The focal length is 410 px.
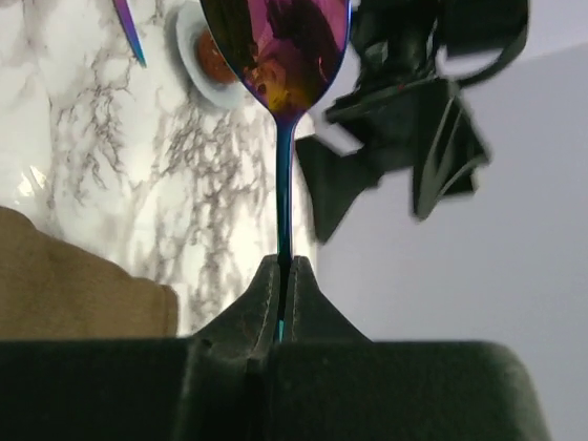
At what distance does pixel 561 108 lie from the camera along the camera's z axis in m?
0.705

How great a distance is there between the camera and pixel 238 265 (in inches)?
23.23

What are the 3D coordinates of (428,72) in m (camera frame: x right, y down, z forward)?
(0.099, -0.108, 0.296)

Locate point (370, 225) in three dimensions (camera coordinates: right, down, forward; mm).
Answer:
(152, 9, 821)

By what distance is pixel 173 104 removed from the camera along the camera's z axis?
514 mm

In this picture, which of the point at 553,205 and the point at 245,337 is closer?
the point at 245,337

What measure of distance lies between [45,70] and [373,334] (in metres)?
0.616

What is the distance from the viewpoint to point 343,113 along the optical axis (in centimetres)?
27.1

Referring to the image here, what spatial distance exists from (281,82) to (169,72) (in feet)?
1.482

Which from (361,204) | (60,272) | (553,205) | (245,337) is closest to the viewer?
(245,337)

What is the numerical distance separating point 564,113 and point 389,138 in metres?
0.598

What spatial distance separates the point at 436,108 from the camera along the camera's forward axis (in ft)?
0.742

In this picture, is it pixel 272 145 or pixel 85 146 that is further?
pixel 272 145

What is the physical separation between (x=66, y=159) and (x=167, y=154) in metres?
0.135

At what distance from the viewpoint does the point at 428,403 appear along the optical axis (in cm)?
3.1

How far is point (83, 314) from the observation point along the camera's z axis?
1.071ft

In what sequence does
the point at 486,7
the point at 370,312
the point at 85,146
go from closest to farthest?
the point at 486,7, the point at 85,146, the point at 370,312

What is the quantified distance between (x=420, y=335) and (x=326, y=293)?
19.9 centimetres

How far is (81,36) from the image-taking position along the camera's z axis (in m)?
0.402

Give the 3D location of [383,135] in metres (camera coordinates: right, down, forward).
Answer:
(0.062, -0.058, 0.282)

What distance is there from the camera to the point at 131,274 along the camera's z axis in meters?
0.415

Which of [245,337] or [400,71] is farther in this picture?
[400,71]
